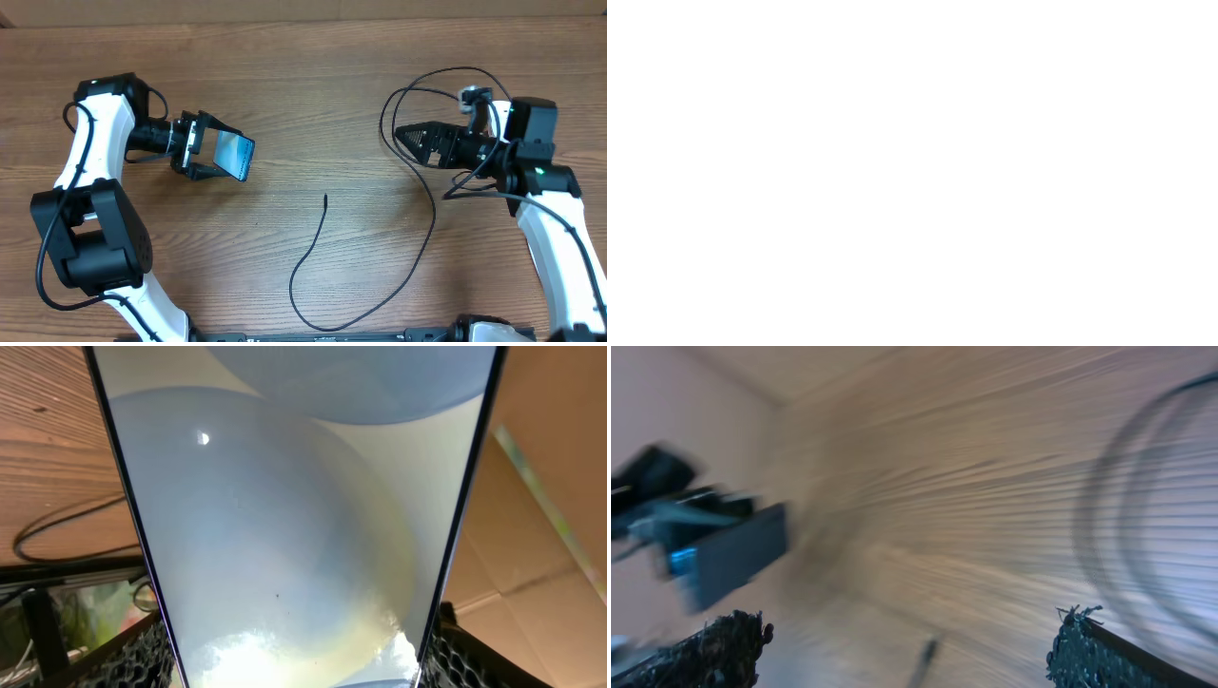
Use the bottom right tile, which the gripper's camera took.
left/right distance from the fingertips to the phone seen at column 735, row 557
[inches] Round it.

Best guess: 8 in left.

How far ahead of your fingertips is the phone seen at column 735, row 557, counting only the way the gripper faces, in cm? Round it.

About 21 cm along the axis.

